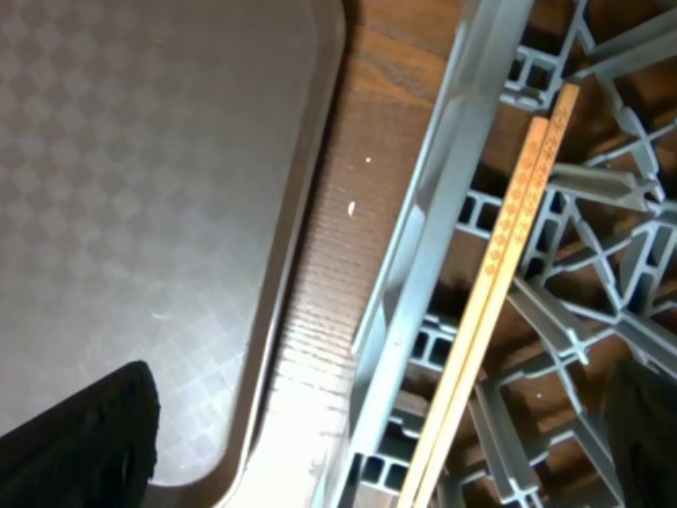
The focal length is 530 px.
In the gripper's forward direction, the gap from the tips to the chopsticks near x=515, y=232 measures fourteen centimetres.
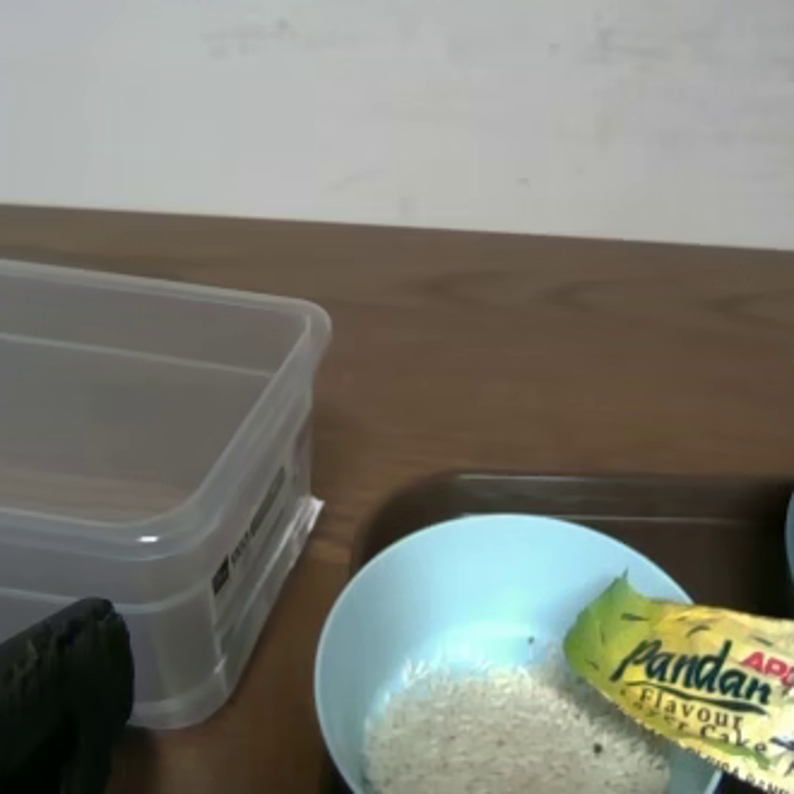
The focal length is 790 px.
In the gripper's forward direction, the gap from the tips to the wrapper near x=710, y=696 measures eight centimetres.
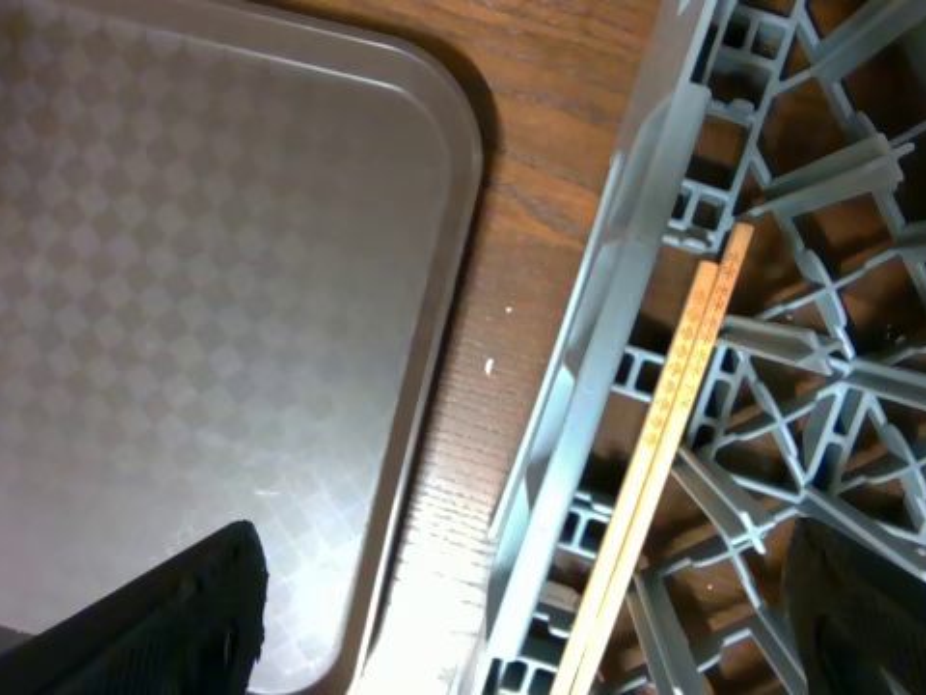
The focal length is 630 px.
In the gripper's forward direction, the gap from the tips to the chopsticks near x=683, y=417 measures thirteen centimetres.
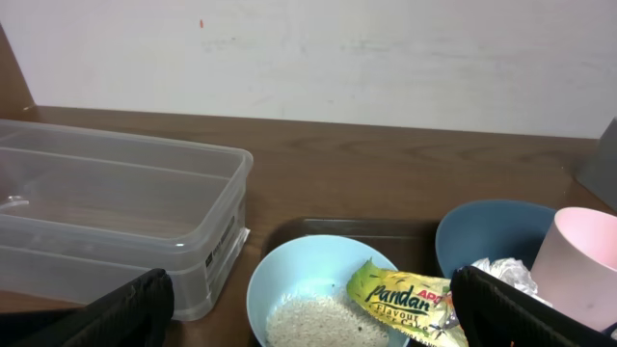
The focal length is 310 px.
In the gripper's forward direction, the gap from the tips to the tub near x=107, y=222 measures twenty-two centimetres.
